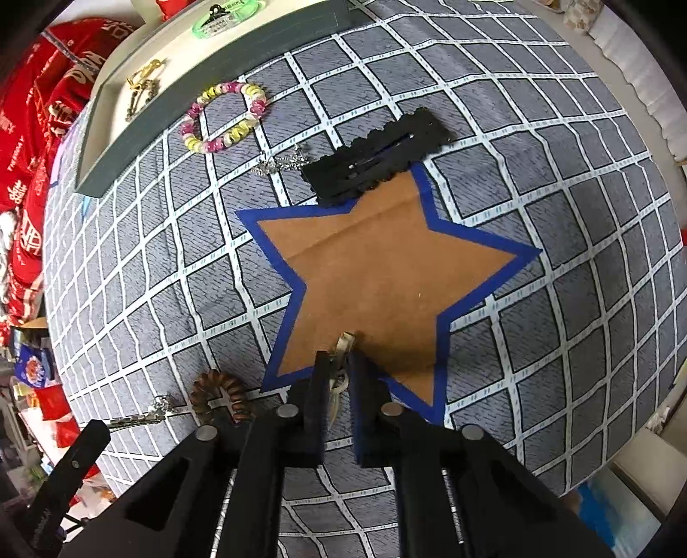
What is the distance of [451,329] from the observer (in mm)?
119

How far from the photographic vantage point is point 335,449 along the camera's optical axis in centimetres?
13.3

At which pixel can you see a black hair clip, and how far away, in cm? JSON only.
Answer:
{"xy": [378, 156], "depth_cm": 12.1}

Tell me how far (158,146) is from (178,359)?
0.569 feet

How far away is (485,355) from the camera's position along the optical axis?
0.116 m

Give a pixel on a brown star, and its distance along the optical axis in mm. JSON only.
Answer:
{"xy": [387, 275], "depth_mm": 125}

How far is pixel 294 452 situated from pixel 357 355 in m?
0.057

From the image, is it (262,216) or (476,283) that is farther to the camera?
(262,216)

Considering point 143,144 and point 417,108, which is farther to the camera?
point 143,144

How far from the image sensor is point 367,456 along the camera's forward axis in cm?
6.4

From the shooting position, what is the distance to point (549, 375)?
10.7 cm

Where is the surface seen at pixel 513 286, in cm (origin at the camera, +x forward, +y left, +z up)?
(11.2, -8.9, 0.3)

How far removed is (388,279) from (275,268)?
0.058 meters

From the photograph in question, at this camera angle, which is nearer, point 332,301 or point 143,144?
point 332,301

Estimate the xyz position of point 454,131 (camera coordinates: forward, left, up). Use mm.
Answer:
(116, -65, 90)

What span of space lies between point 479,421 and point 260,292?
140 millimetres

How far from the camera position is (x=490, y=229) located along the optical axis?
0.376ft

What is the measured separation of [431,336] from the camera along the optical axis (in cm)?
12.2

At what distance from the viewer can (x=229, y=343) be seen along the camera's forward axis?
14.4 centimetres
